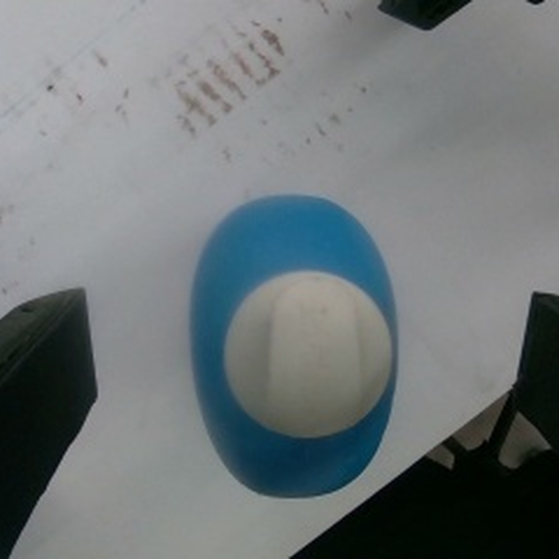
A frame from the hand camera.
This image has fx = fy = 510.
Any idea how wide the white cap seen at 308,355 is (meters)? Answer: 0.031
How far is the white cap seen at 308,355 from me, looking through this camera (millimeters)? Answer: 90
